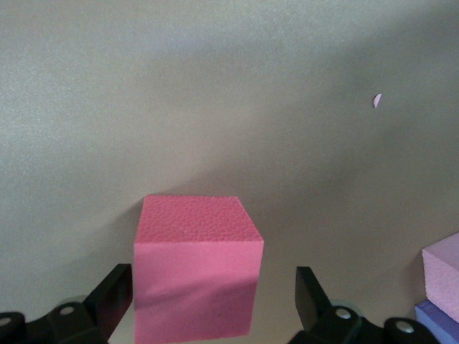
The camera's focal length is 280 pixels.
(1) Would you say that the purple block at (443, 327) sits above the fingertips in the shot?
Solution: No.
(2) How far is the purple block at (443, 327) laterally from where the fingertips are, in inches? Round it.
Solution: 8 in right.
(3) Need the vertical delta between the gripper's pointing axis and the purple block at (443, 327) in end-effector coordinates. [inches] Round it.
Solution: 3 in down.
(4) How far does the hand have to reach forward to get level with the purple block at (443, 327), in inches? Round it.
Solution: ~3 in.
